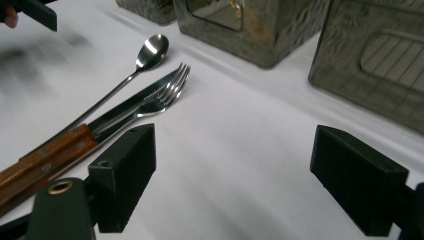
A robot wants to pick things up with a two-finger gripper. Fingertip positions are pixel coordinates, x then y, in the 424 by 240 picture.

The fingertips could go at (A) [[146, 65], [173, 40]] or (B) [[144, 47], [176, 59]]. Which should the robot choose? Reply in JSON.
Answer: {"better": "B", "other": "slips"}

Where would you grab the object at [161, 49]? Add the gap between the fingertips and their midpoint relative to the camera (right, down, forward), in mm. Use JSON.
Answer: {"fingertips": [[131, 56], [178, 56]], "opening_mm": 59, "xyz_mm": [-67, -74, 253]}

